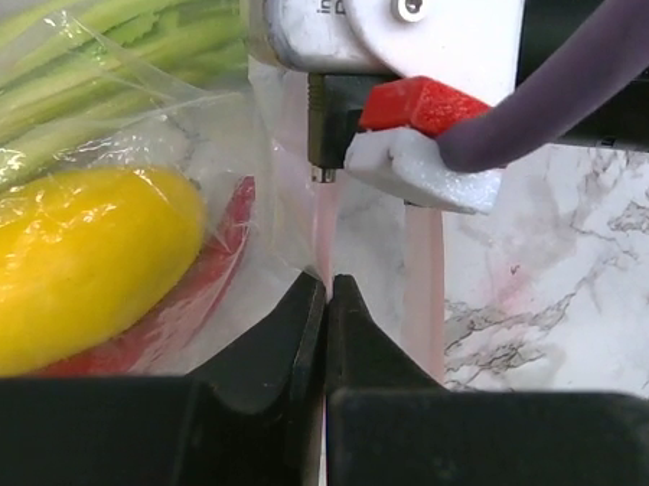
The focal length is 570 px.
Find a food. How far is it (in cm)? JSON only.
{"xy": [46, 274], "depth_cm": 18.6}
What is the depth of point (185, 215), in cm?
22.2
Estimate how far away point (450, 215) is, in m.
0.30
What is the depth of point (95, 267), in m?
0.19
